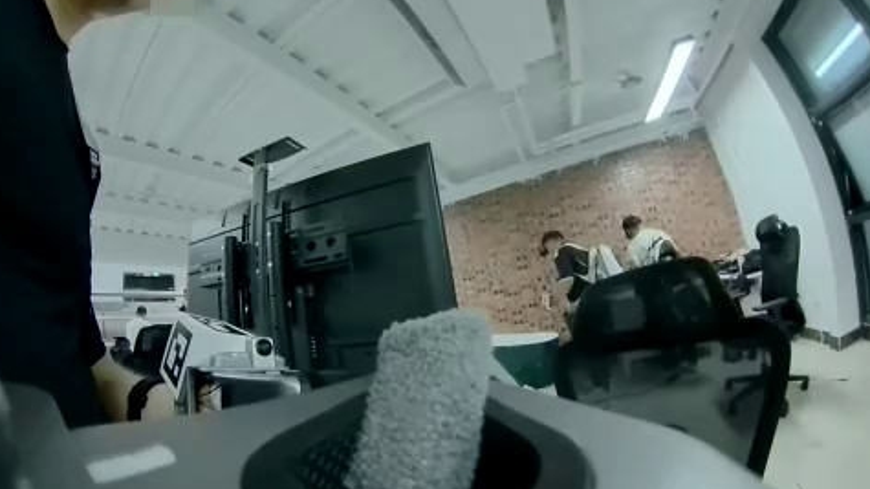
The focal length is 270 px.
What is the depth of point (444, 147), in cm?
321.6
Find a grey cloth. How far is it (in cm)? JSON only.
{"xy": [416, 455], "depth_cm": 6.7}
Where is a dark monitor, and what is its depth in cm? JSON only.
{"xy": [363, 246], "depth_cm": 82.9}
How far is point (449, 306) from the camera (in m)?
0.773
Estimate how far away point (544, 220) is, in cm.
336.1
